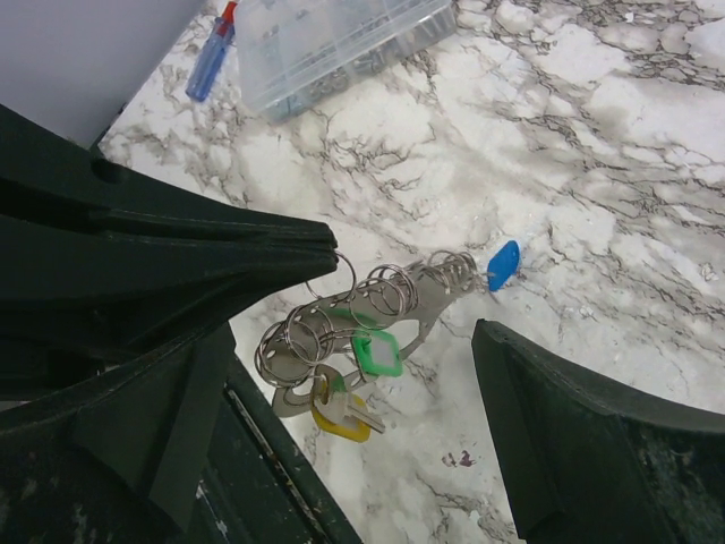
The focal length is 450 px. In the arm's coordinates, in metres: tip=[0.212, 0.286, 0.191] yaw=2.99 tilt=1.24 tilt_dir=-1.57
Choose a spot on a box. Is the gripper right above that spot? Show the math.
Box: at (303, 50)
Spot straight below the gripper: (469, 381)
Gap right in the picture ≈ -0.112 m
Gap up in the picture ≈ 0.297 m
Picture right, in the arm's axes = (cos(yaw), sin(yaw)) = (cos(2.99), sin(2.99)) = (-0.989, 0.151)
Picture up, in the arm's axes = (-sin(yaw), cos(yaw)) = (-0.151, -0.989)
Move = gap right × picture right + gap up × picture up = -0.112 × (-0.989, 0.151) + 0.297 × (-0.151, -0.989) = (0.066, -0.311) m
Goal = tip + move = (0.212, 0.286) + (0.066, -0.311) = (0.278, -0.025) m
Length of the move = √(0.066² + (-0.311)²) = 0.318 m
Lined up (within 0.02 m)? 0.318 ≥ 0.02, so no
